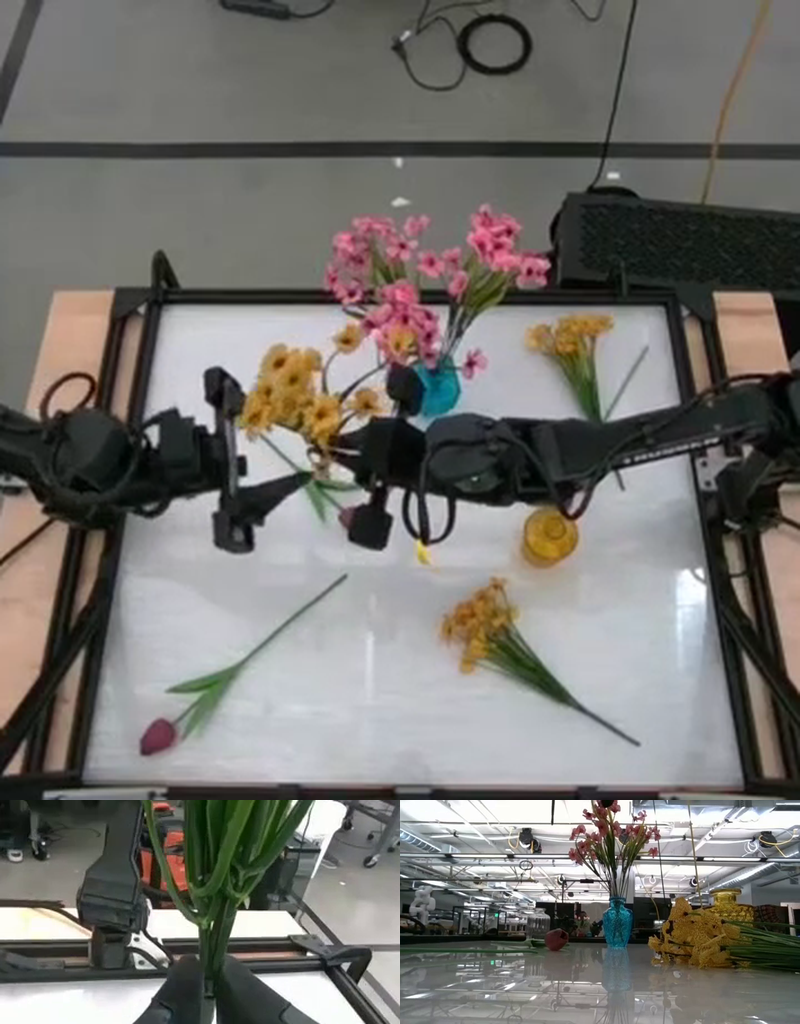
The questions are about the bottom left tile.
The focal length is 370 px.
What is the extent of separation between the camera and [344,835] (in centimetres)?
414.6

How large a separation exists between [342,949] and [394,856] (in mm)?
3787

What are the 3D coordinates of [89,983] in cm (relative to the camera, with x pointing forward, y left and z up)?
(49.8, 15.4, -10.0)

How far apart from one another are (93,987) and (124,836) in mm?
212

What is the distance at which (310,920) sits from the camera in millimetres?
2511

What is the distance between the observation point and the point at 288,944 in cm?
65.1

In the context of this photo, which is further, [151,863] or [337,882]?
[337,882]

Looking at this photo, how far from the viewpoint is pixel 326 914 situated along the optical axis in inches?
102.76

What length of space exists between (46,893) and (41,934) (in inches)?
67.60

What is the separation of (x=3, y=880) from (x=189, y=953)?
6.573 feet

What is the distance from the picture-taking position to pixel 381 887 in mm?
3192

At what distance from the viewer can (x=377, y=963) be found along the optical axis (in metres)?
2.223

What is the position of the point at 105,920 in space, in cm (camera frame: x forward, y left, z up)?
(45.5, 12.0, -1.1)

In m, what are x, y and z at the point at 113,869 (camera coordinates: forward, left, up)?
(0.440, 0.107, 0.053)

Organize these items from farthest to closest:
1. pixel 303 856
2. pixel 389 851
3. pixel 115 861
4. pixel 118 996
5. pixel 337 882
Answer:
pixel 389 851 > pixel 337 882 > pixel 303 856 > pixel 118 996 > pixel 115 861

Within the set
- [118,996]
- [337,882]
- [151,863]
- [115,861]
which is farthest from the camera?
[337,882]

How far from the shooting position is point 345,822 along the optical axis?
4.089 metres

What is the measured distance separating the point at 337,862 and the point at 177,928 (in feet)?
10.422

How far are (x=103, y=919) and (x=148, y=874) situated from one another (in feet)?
5.036

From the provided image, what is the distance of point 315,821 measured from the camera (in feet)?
8.741

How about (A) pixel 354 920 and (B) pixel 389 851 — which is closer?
(A) pixel 354 920

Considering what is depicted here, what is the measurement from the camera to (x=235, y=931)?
26.37 inches
